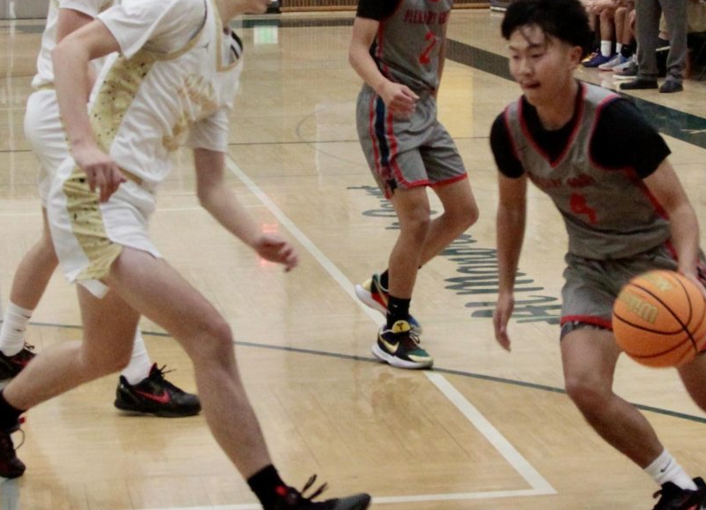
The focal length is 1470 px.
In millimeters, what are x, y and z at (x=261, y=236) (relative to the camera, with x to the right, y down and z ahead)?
(-242, -50, 3903)

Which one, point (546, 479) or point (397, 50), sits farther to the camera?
point (397, 50)

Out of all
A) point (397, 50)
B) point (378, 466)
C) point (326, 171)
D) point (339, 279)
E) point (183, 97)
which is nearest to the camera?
point (183, 97)

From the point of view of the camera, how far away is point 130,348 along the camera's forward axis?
4016 millimetres

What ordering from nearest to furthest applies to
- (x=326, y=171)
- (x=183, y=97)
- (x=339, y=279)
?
(x=183, y=97), (x=339, y=279), (x=326, y=171)

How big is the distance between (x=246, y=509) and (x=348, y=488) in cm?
31

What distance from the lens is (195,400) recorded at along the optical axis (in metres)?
4.93

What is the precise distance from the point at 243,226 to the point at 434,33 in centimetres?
177

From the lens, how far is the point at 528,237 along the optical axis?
7544mm

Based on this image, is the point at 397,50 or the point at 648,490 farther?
the point at 397,50

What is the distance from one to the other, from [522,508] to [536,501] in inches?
2.5

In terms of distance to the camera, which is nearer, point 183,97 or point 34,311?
point 183,97

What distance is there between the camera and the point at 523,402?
16.4 ft

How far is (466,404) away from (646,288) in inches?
56.4

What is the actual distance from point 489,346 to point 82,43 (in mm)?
2595

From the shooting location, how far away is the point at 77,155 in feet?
11.3

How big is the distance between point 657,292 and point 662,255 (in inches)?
13.7

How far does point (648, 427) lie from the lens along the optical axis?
3.87 meters

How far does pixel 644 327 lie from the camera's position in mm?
3622

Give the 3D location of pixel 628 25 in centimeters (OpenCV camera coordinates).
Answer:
(270, -225, 1430)

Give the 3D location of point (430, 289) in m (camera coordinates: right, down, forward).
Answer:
(0.35, 0.15, 6.57)

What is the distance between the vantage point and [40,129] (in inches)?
183

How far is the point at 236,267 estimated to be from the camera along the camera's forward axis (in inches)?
274
